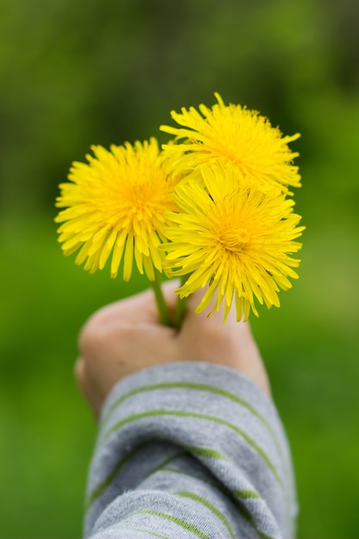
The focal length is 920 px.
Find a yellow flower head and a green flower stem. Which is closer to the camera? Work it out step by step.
Yellow flower head: at (232, 240), depth ≈ 26.5 cm
Green flower stem: at (161, 301), depth ≈ 33.0 cm
Comparison: 26.5 < 33.0
Closer: yellow flower head
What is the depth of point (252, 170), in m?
0.28
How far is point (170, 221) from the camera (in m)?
0.27
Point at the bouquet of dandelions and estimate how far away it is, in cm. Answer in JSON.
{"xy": [191, 209], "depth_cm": 26.5}
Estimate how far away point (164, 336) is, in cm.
34.1
